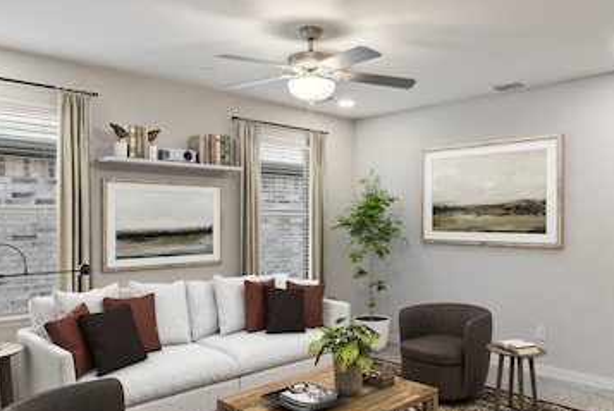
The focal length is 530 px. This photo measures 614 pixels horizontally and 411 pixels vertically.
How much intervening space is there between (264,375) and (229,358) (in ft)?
1.06

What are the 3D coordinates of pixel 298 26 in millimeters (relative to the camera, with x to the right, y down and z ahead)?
(-44, -1146, 3485)

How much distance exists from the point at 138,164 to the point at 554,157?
3.65m

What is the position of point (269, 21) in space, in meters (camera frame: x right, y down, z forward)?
(-0.22, -1.15, 3.41)

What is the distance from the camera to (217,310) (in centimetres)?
458

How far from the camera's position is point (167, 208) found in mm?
4890

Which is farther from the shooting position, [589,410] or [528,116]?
[528,116]

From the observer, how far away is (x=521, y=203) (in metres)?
4.91

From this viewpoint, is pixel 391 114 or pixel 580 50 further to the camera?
pixel 391 114

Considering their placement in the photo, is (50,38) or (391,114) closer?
(50,38)

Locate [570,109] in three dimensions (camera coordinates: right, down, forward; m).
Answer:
(2.35, -0.86, 4.60)

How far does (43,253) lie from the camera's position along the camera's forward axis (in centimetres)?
424

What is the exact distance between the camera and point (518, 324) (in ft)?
16.1

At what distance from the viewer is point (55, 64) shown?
4359 millimetres

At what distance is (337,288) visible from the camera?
6.23 metres

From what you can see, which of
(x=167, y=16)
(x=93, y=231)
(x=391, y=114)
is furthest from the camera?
(x=391, y=114)

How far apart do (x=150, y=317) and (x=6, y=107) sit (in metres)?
1.86

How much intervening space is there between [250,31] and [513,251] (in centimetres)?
316

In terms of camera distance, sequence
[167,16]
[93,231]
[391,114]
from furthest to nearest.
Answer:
[391,114]
[93,231]
[167,16]

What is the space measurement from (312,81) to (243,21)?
1.96 feet

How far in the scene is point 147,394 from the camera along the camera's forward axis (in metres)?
3.40

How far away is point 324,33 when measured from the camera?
11.7ft

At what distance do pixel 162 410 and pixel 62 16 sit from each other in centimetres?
253
